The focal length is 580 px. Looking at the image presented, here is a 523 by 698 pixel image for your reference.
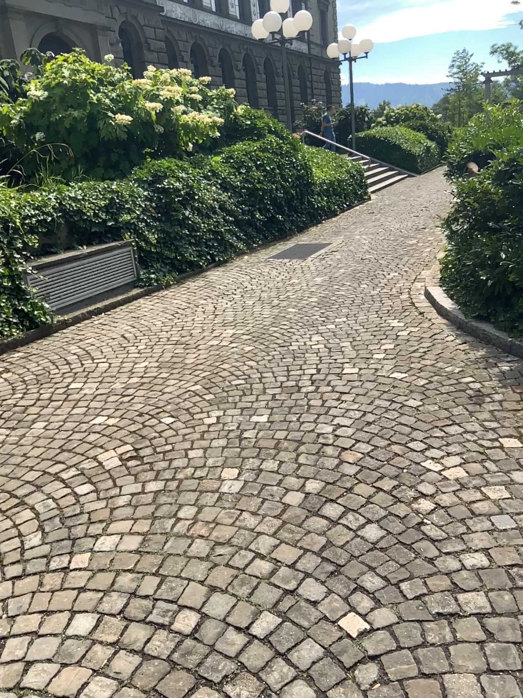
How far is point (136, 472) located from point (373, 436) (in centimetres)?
121

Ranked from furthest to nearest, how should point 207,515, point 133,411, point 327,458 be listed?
point 133,411, point 327,458, point 207,515

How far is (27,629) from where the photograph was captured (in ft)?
6.44

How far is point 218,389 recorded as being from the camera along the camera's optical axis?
3797 millimetres

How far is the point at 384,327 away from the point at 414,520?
255 cm

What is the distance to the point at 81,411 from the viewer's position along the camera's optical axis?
367 centimetres

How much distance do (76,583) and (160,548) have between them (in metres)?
0.33

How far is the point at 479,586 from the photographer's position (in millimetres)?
1924

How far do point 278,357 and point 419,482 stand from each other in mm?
1907

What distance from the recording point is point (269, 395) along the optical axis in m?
3.61

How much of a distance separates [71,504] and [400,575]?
1.48 meters

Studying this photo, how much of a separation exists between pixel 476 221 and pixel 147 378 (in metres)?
2.88

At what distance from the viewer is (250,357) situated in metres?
4.38

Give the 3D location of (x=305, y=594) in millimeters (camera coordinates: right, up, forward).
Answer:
(152, -856, 1967)

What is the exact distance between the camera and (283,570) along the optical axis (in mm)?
2092

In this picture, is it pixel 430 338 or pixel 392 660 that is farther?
pixel 430 338

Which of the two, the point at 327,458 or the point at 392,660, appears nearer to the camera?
the point at 392,660

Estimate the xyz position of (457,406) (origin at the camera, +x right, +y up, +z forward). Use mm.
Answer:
(1092, -359, 3217)

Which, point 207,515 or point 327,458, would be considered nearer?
point 207,515

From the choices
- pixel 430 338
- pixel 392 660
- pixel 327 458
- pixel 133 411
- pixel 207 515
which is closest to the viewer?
pixel 392 660

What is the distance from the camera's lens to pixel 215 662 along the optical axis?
1.76m

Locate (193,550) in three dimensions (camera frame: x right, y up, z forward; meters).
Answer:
(-0.26, -0.81, 2.24)

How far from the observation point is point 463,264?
4.60 metres
